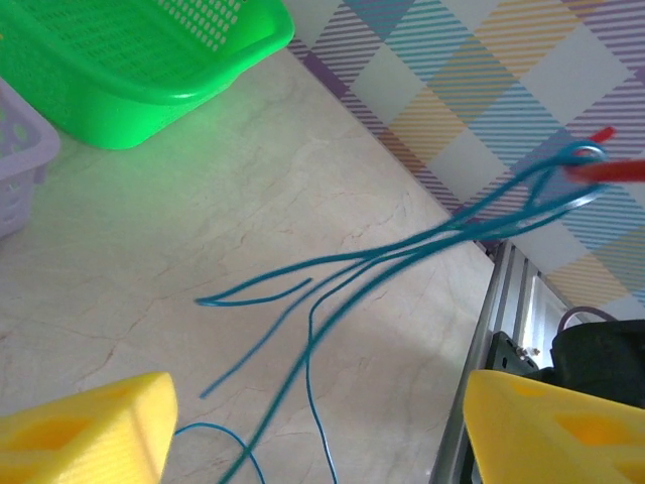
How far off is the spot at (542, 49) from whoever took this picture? ~497 mm
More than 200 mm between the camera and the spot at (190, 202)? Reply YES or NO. YES
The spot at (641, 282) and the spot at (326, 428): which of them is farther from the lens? The spot at (641, 282)
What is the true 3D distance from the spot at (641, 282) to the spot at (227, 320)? ~611 mm
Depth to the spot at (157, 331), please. ~259 mm
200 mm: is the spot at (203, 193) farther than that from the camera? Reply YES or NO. YES
